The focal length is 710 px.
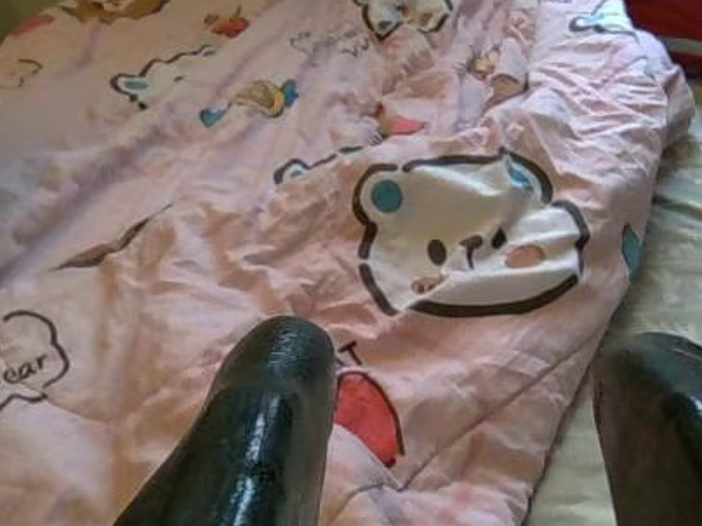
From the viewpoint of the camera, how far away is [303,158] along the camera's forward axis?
771 mm

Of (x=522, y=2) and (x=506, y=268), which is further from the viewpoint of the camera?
(x=522, y=2)

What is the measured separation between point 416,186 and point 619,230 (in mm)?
180

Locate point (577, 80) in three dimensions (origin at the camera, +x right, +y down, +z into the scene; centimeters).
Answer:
(24.7, -19.9, 76.4)

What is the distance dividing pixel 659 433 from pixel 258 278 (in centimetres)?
48.4

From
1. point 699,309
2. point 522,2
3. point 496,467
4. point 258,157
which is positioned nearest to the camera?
point 496,467

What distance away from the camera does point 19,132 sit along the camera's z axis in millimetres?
797

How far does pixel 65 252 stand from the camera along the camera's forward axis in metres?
0.613

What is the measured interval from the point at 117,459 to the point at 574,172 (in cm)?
42.4

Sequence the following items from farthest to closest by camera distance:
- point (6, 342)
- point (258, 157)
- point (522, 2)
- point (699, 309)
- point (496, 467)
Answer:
1. point (522, 2)
2. point (258, 157)
3. point (699, 309)
4. point (6, 342)
5. point (496, 467)

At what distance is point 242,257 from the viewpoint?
561 mm

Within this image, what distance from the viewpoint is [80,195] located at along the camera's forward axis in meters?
0.699

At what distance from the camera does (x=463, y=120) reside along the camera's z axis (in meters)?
0.832

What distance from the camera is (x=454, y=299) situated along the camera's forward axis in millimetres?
511

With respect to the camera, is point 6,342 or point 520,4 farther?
point 520,4

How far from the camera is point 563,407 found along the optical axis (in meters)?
0.487

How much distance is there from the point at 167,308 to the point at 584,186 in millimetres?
351

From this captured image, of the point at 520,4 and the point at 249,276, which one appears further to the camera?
the point at 520,4

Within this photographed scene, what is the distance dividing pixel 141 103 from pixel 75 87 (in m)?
0.092

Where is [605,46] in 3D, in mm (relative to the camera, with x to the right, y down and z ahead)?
(297, -254, 817)

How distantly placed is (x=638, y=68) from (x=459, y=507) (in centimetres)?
56.0

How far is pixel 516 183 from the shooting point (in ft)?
1.920

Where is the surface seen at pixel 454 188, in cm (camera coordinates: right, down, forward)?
(8.4, -6.0, 57.7)
